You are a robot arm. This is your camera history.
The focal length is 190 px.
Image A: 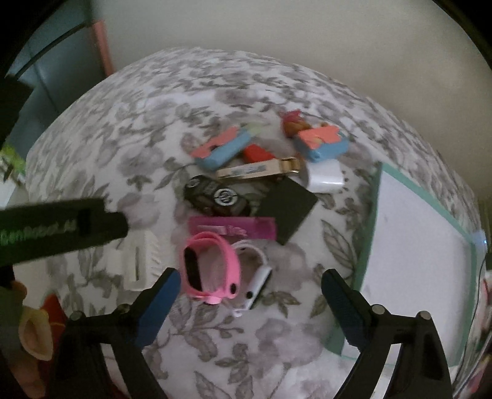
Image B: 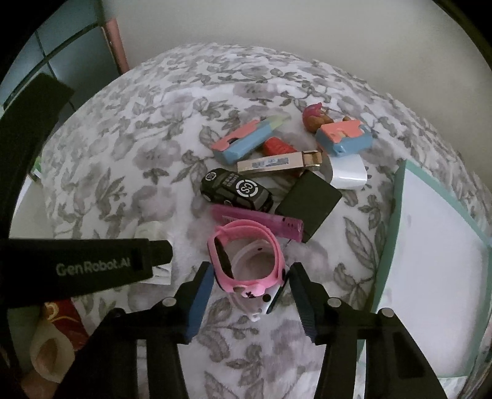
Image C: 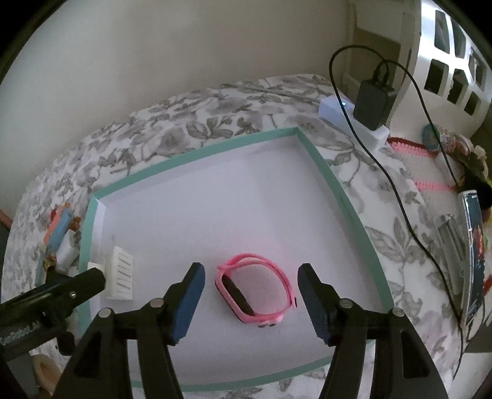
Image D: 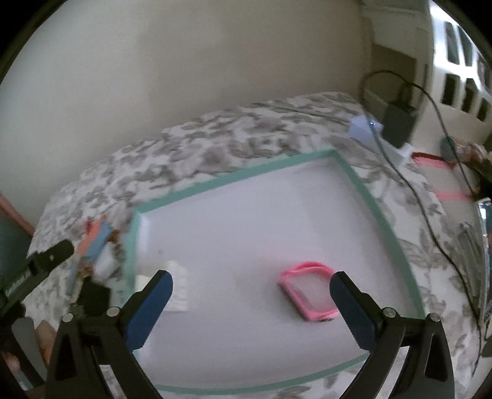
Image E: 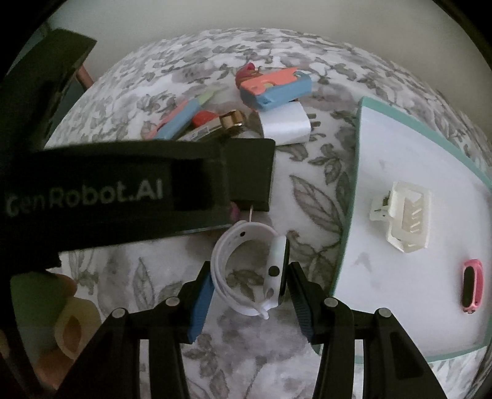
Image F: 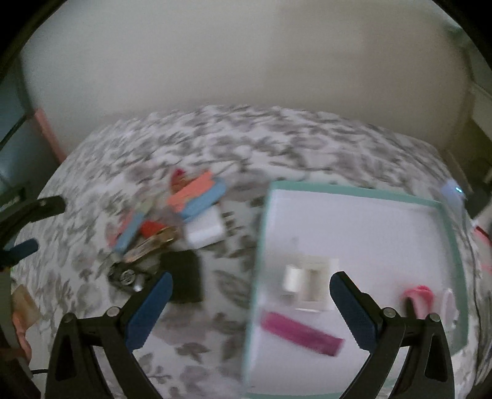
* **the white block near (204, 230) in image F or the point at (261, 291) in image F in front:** point at (261, 291) in image F
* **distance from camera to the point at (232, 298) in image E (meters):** 0.100
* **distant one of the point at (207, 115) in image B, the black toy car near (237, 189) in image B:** point at (207, 115) in image B
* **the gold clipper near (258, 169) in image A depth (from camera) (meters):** 0.178
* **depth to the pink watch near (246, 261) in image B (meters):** 0.141
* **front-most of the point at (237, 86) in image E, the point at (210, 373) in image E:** point at (210, 373) in image E
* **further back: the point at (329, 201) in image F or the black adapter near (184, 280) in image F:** point at (329, 201) in image F
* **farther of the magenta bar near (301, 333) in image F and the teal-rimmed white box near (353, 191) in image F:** teal-rimmed white box
